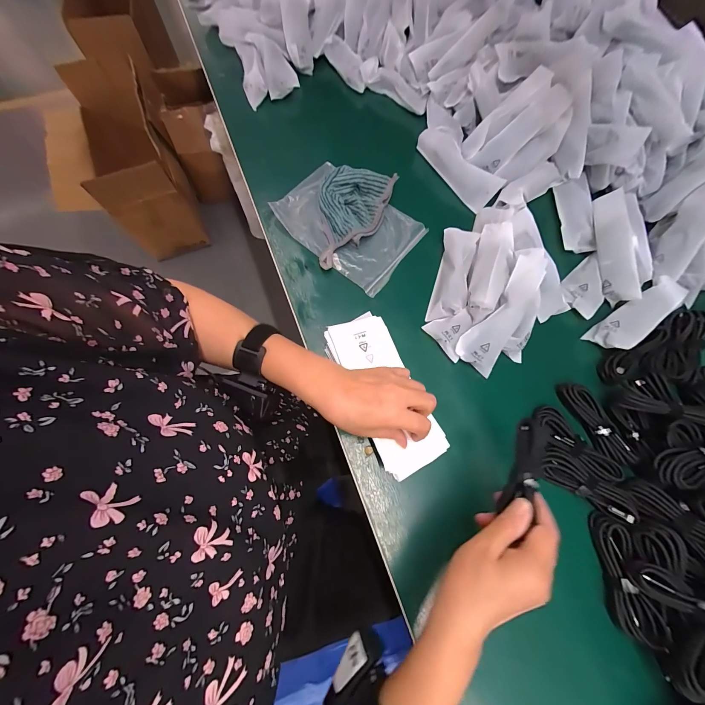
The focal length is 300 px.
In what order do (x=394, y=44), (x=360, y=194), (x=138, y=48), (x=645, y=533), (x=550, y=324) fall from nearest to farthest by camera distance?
(x=645, y=533) → (x=550, y=324) → (x=360, y=194) → (x=394, y=44) → (x=138, y=48)

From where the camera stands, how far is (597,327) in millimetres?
407

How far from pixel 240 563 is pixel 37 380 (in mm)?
165

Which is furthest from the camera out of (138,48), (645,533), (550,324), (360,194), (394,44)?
(138,48)

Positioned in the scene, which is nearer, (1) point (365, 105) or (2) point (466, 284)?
(2) point (466, 284)

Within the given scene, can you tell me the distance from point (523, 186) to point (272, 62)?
49.3 cm

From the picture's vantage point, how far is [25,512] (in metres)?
0.128

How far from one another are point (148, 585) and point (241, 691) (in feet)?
0.328

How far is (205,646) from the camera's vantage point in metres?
0.180

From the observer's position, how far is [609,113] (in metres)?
0.464

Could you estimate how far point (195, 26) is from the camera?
1.950ft

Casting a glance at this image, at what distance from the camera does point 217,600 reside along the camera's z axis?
193mm

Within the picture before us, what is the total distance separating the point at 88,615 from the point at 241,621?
0.101 m

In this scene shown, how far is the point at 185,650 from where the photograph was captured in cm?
16.8

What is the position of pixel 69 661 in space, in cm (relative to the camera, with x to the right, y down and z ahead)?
(-11.8, 12.9, 12.5)

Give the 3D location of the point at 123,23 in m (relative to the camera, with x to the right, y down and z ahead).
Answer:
(-0.793, -1.141, 1.032)

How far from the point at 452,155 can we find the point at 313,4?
0.407m

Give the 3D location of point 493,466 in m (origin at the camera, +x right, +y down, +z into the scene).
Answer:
(0.185, 0.149, 0.390)

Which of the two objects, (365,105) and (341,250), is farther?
(365,105)

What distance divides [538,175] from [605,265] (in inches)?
6.86

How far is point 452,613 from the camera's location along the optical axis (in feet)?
0.776

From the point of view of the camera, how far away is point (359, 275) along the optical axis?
0.430m

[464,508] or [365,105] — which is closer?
[464,508]
